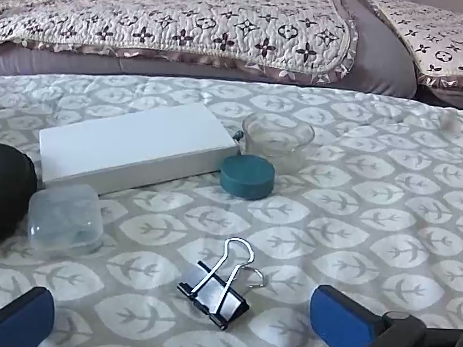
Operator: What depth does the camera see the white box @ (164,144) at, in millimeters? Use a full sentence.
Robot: The white box @ (164,144) has a depth from the camera of 167 millimeters.
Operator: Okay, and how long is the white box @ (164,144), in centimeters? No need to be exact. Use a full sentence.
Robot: The physical length of the white box @ (164,144) comes to roughly 8 centimeters.
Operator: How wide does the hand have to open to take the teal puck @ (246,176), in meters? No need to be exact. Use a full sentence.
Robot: The physical width of the teal puck @ (246,176) comes out to 0.02 meters.
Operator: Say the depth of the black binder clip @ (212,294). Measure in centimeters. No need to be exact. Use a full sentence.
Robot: The distance from the camera to the black binder clip @ (212,294) is 12 centimeters.
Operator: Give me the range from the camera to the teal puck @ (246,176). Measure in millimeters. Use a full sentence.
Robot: The distance between the lens and the teal puck @ (246,176) is 157 millimeters.
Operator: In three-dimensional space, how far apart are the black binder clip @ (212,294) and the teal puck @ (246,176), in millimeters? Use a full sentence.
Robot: The segment joining the black binder clip @ (212,294) and the teal puck @ (246,176) has a length of 56 millimeters.
